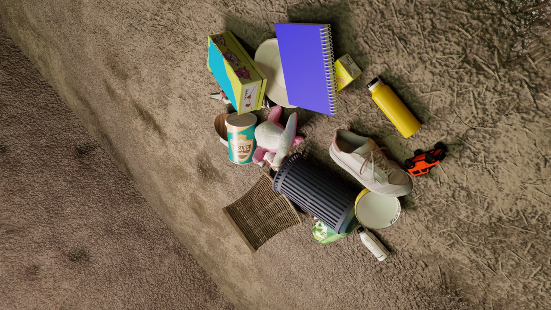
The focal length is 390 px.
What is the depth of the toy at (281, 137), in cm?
115.8
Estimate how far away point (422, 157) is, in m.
0.849
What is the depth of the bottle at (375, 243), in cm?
120.2
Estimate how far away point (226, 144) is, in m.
1.386
